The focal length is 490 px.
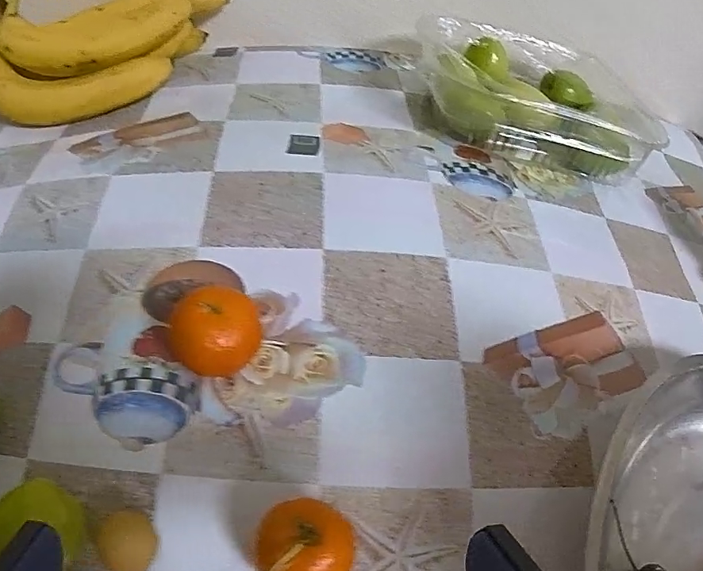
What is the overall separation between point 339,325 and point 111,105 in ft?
0.828

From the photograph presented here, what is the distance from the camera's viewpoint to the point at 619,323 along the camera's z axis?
0.256 meters

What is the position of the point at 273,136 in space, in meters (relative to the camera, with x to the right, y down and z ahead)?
(-0.048, -0.101, 0.314)

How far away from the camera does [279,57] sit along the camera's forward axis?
0.394 m

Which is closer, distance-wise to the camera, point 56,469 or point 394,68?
point 56,469

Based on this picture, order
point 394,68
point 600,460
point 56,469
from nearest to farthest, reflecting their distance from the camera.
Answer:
point 56,469
point 600,460
point 394,68

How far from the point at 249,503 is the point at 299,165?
0.658ft

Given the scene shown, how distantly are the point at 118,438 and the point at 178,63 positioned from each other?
1.103 ft

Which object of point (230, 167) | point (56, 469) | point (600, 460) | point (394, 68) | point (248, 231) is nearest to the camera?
point (56, 469)

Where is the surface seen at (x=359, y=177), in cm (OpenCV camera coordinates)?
(0.7, -6.6, 29.3)

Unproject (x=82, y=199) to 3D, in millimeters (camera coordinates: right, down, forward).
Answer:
(-161, -60, 266)

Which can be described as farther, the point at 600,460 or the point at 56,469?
the point at 600,460

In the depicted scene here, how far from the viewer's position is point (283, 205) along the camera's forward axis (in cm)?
27.2

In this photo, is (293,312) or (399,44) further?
(399,44)

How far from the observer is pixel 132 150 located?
29.7cm

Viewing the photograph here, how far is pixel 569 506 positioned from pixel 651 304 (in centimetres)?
15.1

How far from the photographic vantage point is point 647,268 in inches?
11.41

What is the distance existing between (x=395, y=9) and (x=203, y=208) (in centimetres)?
27.2

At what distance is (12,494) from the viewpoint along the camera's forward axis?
0.441 feet

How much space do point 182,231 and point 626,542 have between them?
0.903 ft

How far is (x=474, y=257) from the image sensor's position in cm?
26.5

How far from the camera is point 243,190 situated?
277 millimetres

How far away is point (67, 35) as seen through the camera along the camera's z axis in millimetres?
294
